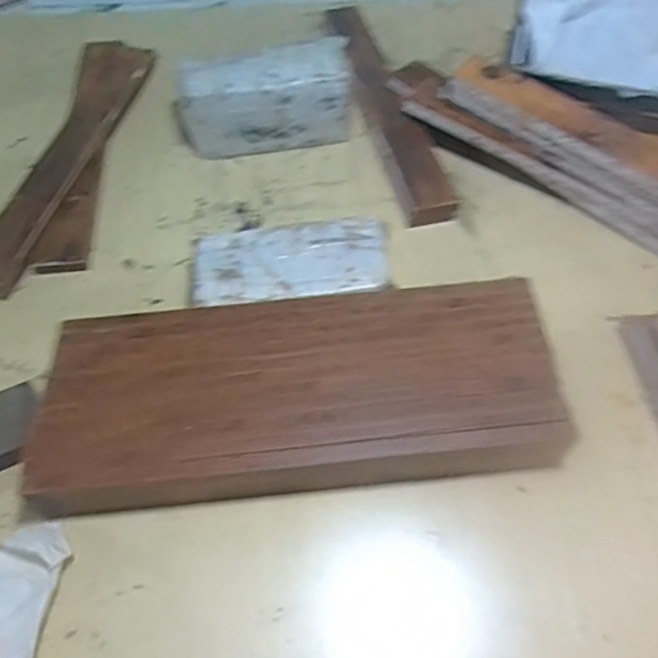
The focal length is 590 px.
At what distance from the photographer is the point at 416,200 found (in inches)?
28.00

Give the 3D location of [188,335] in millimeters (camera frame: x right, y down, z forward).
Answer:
(-132, 6, 558)

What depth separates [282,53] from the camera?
0.772 m

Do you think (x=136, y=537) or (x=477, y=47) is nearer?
(x=136, y=537)

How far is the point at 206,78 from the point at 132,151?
0.145m

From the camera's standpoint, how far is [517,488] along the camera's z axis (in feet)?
1.751

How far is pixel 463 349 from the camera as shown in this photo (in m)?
0.560

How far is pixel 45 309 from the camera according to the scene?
648 millimetres

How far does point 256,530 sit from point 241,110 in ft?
1.654

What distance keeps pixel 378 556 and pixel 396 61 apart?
73.1cm

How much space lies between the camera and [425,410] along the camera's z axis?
1.734 feet

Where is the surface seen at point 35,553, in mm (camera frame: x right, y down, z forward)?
(-229, 176, 464)

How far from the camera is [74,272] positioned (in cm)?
68.3

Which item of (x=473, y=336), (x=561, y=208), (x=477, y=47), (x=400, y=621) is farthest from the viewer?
(x=477, y=47)

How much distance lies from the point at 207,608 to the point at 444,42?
0.877 metres

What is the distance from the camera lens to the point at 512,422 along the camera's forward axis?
0.516m

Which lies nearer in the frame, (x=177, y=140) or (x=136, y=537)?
(x=136, y=537)

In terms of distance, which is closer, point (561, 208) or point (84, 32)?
point (561, 208)

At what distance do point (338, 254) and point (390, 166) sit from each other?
0.214m

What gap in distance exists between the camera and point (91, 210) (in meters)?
0.732

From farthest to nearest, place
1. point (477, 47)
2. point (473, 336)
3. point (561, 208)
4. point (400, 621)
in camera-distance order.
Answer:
point (477, 47)
point (561, 208)
point (473, 336)
point (400, 621)

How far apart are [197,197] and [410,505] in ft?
1.519

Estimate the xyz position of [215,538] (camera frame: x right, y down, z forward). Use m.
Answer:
(-0.099, 0.182, 0.516)
